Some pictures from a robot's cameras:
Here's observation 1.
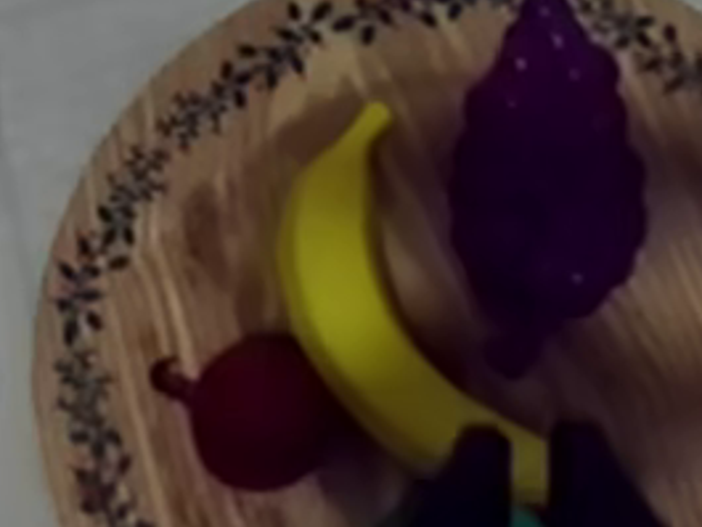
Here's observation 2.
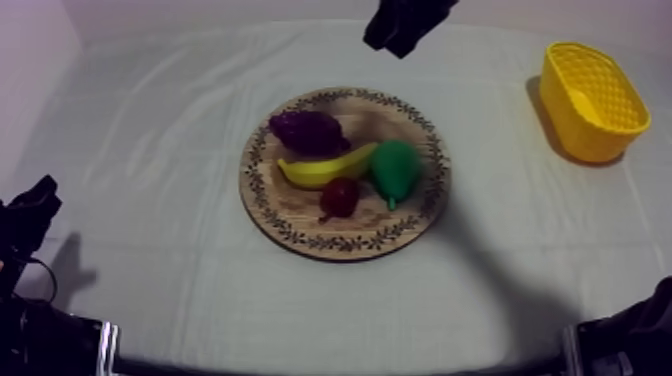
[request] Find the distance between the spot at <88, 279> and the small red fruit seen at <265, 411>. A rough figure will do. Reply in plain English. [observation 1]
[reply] They're about 4 inches apart.
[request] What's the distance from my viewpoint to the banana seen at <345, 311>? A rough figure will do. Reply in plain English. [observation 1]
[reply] The depth is 13 inches.
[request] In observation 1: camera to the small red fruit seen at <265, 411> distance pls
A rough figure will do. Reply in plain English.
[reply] I'd estimate 13 inches.
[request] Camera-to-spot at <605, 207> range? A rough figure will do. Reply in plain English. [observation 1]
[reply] That's 12 inches.
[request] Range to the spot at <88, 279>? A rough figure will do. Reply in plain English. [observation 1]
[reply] The camera is 14 inches from the spot at <88, 279>.
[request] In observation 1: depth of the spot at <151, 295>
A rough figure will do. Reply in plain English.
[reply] Around 14 inches.
